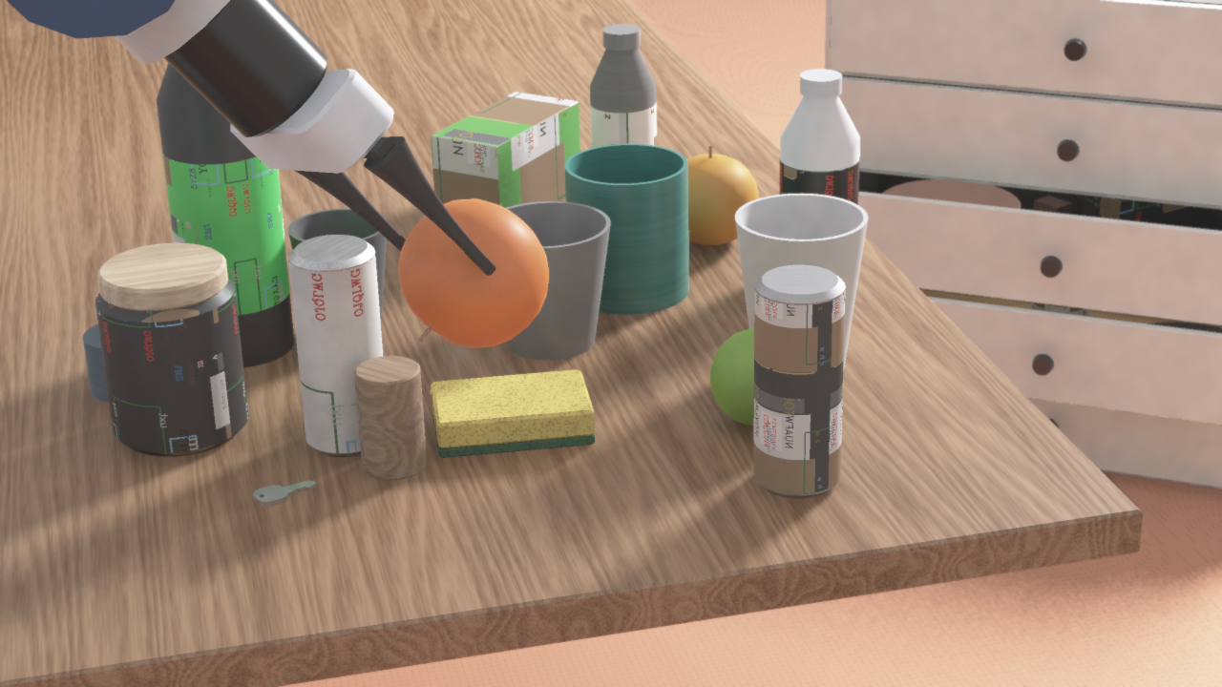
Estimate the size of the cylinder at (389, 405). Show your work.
Physical size ~ 7.7 cm
Edge pixels: (386, 356), (395, 479)
Size in pixels = sqrt((395 - 386)**2 + (479 - 356)**2) = 123 px
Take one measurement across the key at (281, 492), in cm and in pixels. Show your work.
Physical size ~ 3.8 cm
Edge pixels: (255, 499), (315, 484)
Size in pixels = sqrt((315 - 255)**2 + (499 - 484)**2) = 62 px
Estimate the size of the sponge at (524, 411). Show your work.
Physical size ~ 10.0 cm
Edge pixels: (434, 420), (591, 406)
Size in pixels = sqrt((591 - 434)**2 + (420 - 406)**2) = 158 px
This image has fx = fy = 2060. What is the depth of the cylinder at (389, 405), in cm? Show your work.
Depth = focal length * physical size / size in pixels = 2060 * 7.7 / 123 = 129.0 cm
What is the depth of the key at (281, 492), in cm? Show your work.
Depth = focal length * physical size / size in pixels = 2060 * 3.8 / 62 = 126.3 cm
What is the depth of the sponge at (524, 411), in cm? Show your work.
Depth = focal length * physical size / size in pixels = 2060 * 10.0 / 158 = 130.4 cm
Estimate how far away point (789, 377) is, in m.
1.206
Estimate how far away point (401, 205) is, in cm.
171.7
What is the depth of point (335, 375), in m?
1.278
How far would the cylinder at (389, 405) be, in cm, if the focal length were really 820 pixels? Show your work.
Depth = focal length * physical size / size in pixels = 820 * 7.7 / 123 = 51.3 cm
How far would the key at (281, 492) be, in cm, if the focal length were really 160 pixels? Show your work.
Depth = focal length * physical size / size in pixels = 160 * 3.8 / 62 = 9.8 cm
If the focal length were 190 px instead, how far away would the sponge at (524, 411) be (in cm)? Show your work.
Depth = focal length * physical size / size in pixels = 190 * 10.0 / 158 = 12.0 cm
